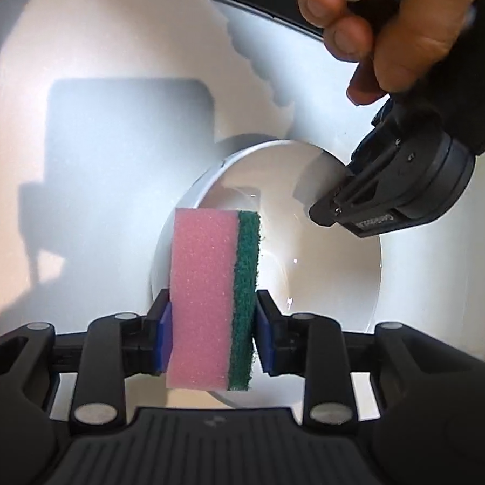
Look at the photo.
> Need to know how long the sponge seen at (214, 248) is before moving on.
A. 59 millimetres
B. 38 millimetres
A
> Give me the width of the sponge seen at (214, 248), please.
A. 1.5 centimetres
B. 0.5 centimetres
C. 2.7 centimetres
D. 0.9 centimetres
C
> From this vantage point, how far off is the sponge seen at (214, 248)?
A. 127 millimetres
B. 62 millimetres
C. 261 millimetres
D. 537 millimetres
A
